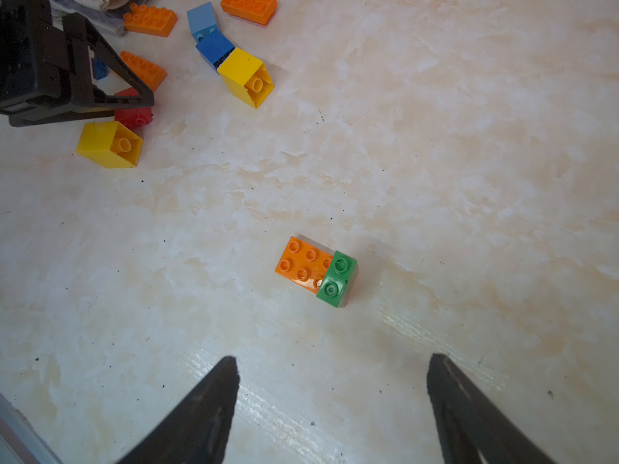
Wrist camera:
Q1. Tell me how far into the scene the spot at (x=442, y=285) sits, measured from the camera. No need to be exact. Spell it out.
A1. Twenty centimetres.

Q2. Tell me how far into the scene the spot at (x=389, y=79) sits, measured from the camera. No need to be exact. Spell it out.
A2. Twenty-six centimetres.

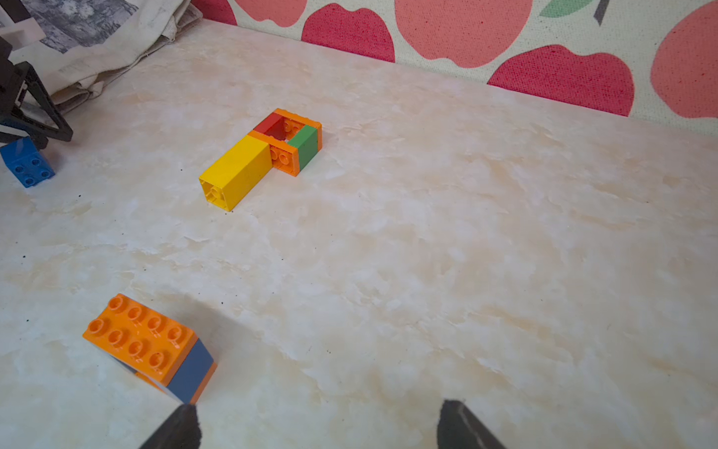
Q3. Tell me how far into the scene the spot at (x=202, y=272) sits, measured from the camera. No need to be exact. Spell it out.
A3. Twenty-nine centimetres.

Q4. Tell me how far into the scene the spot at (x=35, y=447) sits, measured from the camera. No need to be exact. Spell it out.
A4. Nineteen centimetres.

